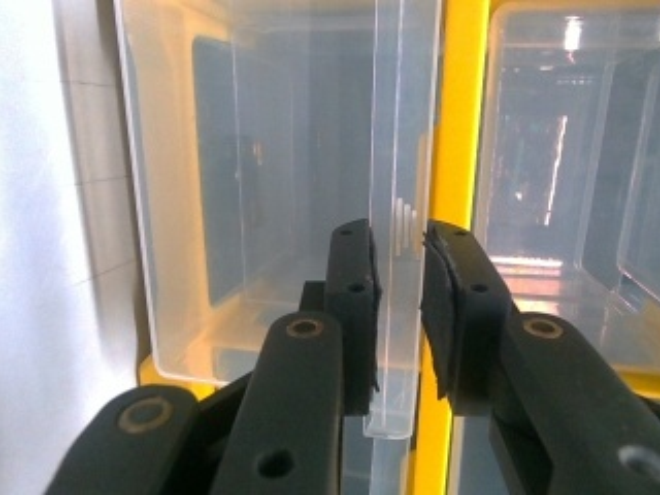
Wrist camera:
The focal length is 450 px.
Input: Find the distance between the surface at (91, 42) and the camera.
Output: It's 14.3 cm away.
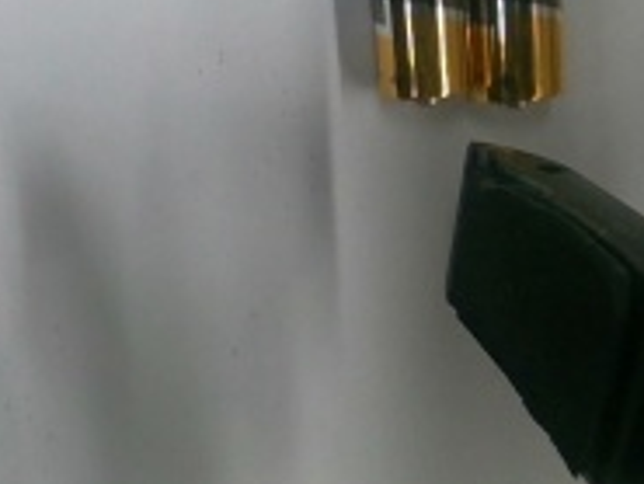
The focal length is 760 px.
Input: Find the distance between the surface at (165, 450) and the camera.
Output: It's 13.5 cm away.
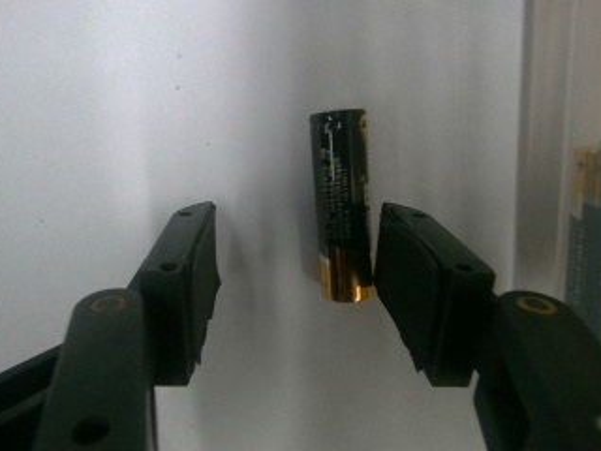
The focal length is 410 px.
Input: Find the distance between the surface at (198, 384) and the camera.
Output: It's 11.8 cm away.
